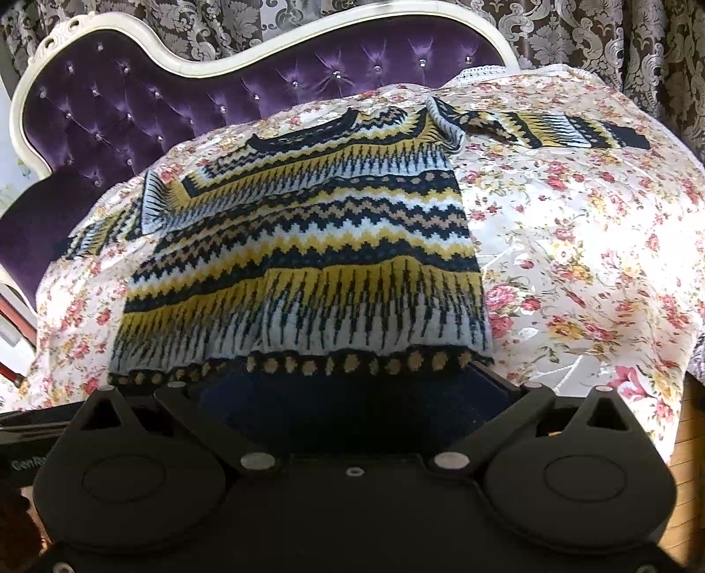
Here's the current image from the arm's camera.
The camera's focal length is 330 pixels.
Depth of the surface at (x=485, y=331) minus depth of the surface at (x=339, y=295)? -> Approximately -0.036 m.
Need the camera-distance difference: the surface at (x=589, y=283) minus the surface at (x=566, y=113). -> Approximately -0.151 m.
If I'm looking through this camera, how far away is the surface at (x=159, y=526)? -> Approximately 0.035 m.
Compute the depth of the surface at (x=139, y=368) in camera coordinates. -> Approximately 0.235 m.
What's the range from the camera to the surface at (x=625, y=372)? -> Approximately 0.121 m.
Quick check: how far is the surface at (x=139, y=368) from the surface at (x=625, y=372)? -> Approximately 0.345 m.
